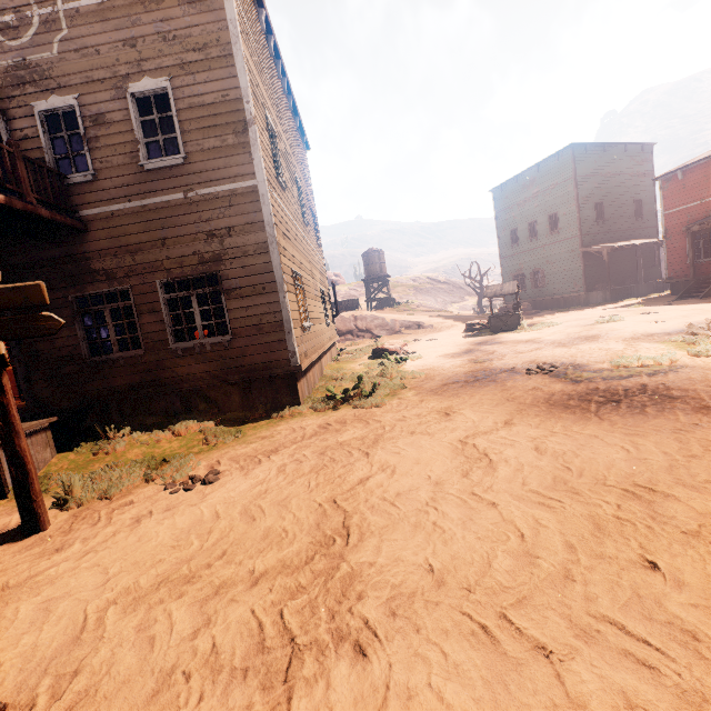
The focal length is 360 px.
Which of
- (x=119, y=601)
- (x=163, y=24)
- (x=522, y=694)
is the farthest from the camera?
(x=163, y=24)

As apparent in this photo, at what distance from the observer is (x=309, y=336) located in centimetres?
1025

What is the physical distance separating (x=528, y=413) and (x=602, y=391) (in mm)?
1616

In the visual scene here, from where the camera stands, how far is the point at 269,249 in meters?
7.69

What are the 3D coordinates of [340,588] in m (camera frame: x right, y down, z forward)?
(-0.11, 1.65, 2.53)

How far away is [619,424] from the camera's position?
447 centimetres

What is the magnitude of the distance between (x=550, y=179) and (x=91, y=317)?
30.0 m

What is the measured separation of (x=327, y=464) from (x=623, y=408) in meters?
4.24

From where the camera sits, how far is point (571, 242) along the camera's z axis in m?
25.7

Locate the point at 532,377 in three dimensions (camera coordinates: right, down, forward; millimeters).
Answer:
(3810, 466, 7645)

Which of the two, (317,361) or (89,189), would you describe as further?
(317,361)

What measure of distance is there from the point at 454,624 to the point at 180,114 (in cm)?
950

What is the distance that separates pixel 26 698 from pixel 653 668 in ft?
11.1

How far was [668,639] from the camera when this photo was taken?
1.83 meters

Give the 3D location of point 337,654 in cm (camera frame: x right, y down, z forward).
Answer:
(-11, 172, 204)

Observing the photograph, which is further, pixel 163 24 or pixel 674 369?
pixel 163 24

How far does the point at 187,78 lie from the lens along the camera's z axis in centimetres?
735

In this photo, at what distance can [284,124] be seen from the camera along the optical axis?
12.3m

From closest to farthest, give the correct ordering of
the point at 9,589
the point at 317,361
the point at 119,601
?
the point at 119,601 < the point at 9,589 < the point at 317,361

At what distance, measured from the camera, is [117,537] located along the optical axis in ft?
12.3

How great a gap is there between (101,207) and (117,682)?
860 cm

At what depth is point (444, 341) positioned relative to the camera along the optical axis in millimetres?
17422
